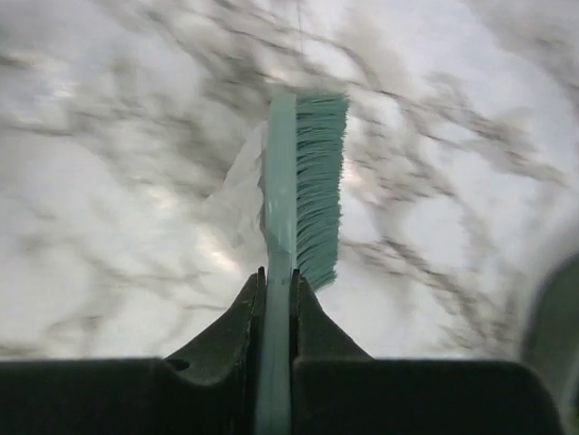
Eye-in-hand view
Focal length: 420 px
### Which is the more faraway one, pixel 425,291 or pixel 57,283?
It's pixel 425,291.

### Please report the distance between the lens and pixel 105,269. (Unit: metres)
Around 0.246 m.

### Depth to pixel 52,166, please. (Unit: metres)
Approximately 0.218 m.

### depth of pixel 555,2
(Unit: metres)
Pixel 555,2 sits about 0.231 m away.

